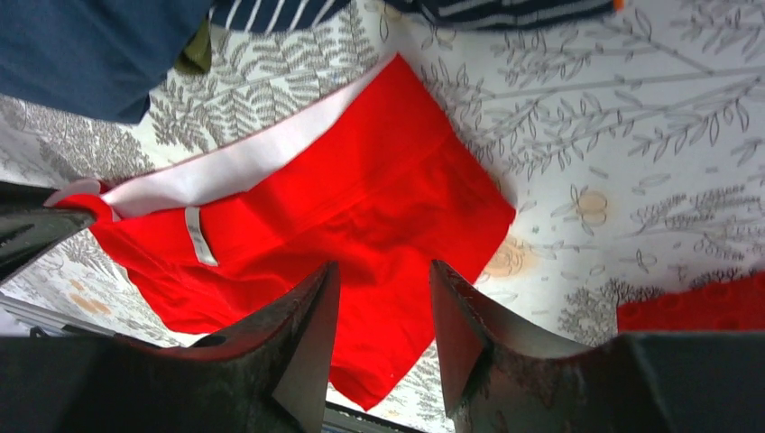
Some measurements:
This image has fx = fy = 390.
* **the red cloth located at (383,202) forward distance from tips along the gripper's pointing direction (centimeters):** 4.3
